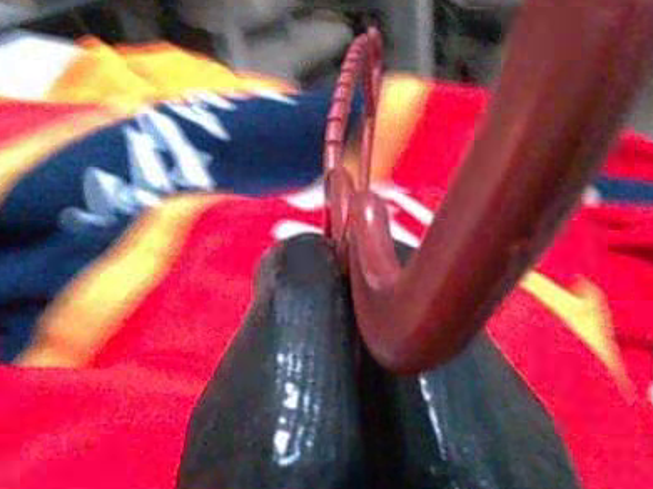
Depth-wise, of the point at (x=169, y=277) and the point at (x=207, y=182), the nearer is the point at (x=169, y=277).
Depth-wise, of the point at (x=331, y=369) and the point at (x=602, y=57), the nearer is the point at (x=602, y=57).
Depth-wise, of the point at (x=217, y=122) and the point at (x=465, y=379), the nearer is the point at (x=465, y=379).
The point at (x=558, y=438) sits 6.7 centimetres from the camera.
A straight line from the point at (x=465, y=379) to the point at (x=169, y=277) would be 18.2 centimetres long.
